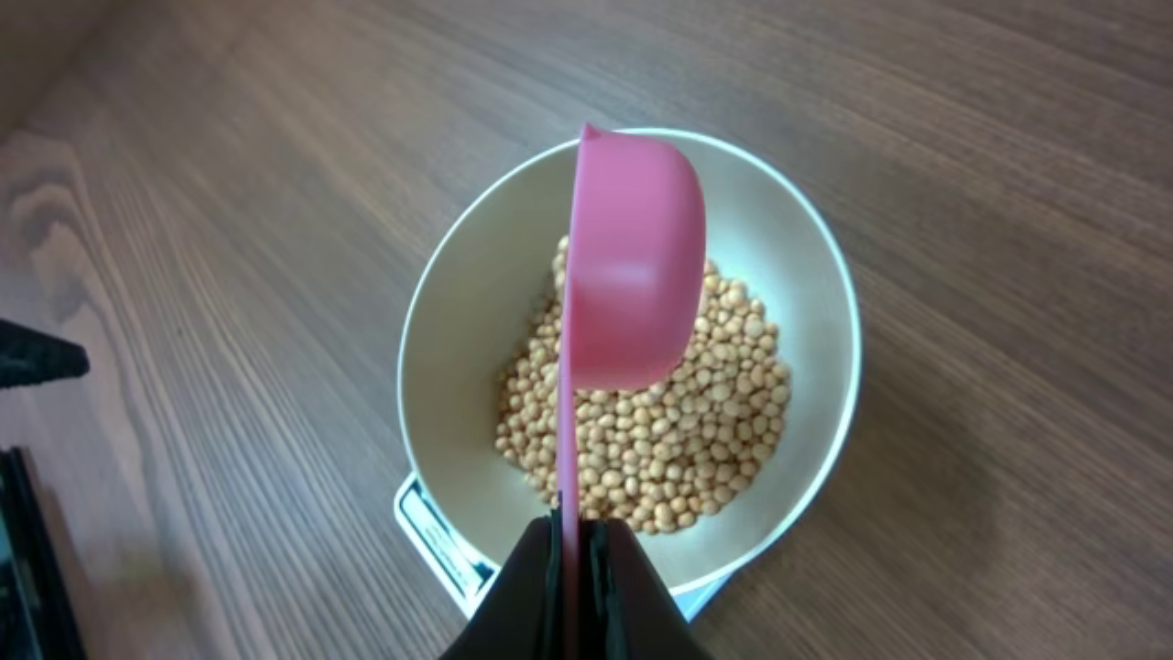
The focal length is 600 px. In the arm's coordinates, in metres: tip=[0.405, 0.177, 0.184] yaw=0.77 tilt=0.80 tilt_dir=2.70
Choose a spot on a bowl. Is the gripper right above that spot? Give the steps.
Bowl: at (767, 235)
Where the gripper would land: (579, 547)
Gap right in the image ~ 0.032 m
Gap up in the image ~ 0.104 m
Image right, in the arm's axes = (cos(yaw), sin(yaw)) = (cos(0.77), sin(0.77)) = (0.718, 0.696)
Image up, in the arm's axes = (-sin(yaw), cos(yaw)) = (-0.696, 0.718)
Move = gap right * image right + gap up * image up = 0.032 * (0.718, 0.696) + 0.104 * (-0.696, 0.718) = (-0.049, 0.097) m
Goal = tip + move = (0.405, 0.177) + (-0.049, 0.097) = (0.356, 0.274) m
Distance to move = sqrt((-0.049)**2 + 0.097**2) = 0.109 m
Lined up (within 0.02 m)? 0.109 >= 0.02, so no
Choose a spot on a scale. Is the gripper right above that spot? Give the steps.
Scale: at (466, 571)
Where the gripper would land: (579, 547)
Gap right in the image ~ -0.126 m
Gap up in the image ~ -0.021 m
Image right, in the arm's axes = (cos(yaw), sin(yaw)) = (cos(0.77), sin(0.77)) = (0.718, 0.696)
Image up, in the arm's axes = (-sin(yaw), cos(yaw)) = (-0.696, 0.718)
Move = gap right * image right + gap up * image up = -0.126 * (0.718, 0.696) + (-0.021) * (-0.696, 0.718) = (-0.076, -0.103) m
Goal = tip + move = (0.405, 0.177) + (-0.076, -0.103) = (0.329, 0.074) m
Distance to move = sqrt((-0.076)**2 + (-0.103)**2) = 0.128 m
Lined up (within 0.02 m)? 0.128 >= 0.02, so no
